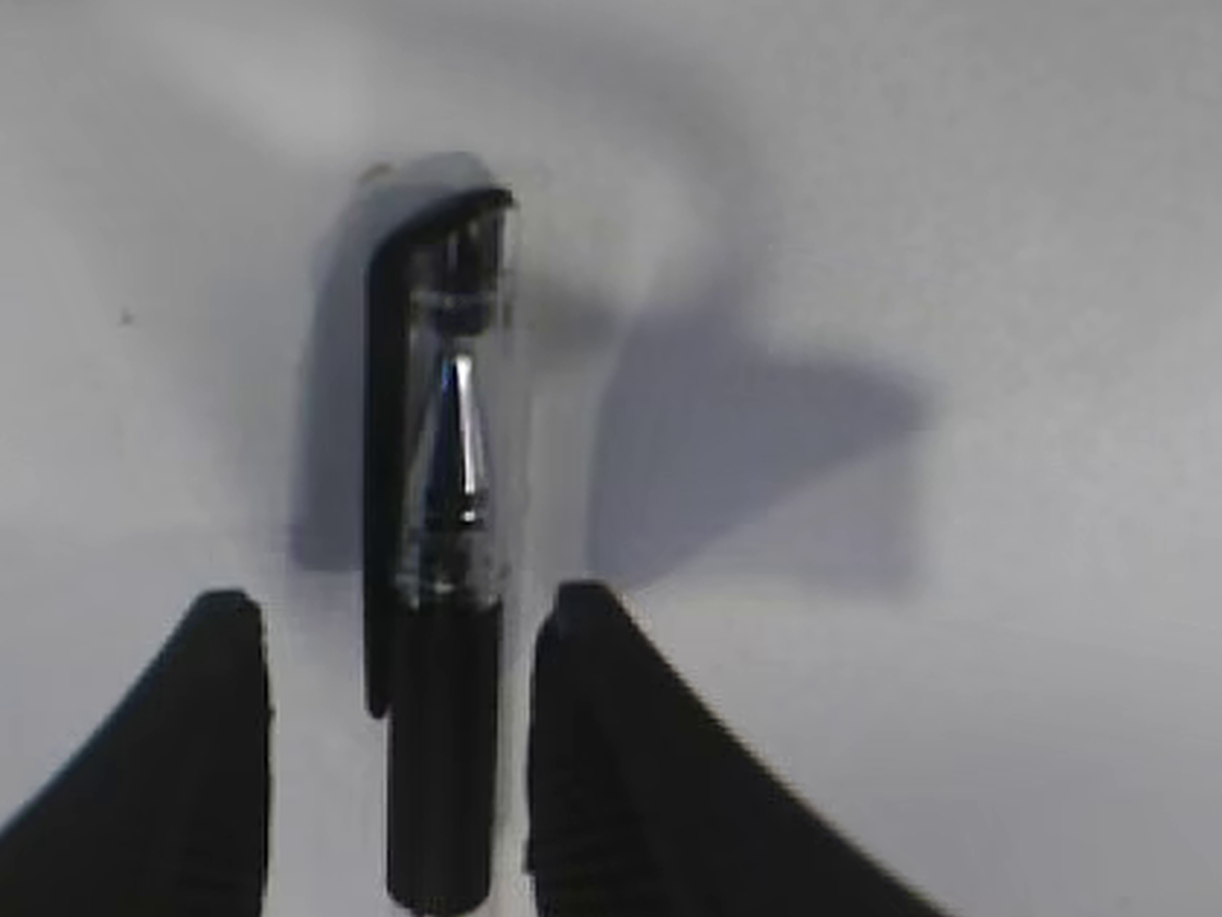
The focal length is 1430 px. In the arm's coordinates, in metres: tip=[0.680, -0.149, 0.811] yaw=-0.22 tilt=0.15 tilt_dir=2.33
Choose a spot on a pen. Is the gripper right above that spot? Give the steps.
Pen: at (443, 647)
Going straight down, the gripper lands at: (397, 575)
Error right in the image ≈ 0.005 m
Error up in the image ≈ -0.007 m
Image right, in the arm's axes = (cos(yaw), sin(yaw)) = (cos(-0.22), sin(-0.22)) = (0.976, -0.218)
Image up, in the arm's axes = (-sin(yaw), cos(yaw)) = (0.218, 0.976)
Move = error right × image right + error up × image up = 0.005 × (0.976, -0.218) + (-0.007) × (0.218, 0.976) = (0.003, -0.008) m
Goal = tip + move = (0.680, -0.149) + (0.003, -0.008) = (0.683, -0.157) m
Distance to move = √(0.003² + (-0.008)²) = 0.009 m
Lined up (within 0.02 m)? 0.009 < 0.02, so yes
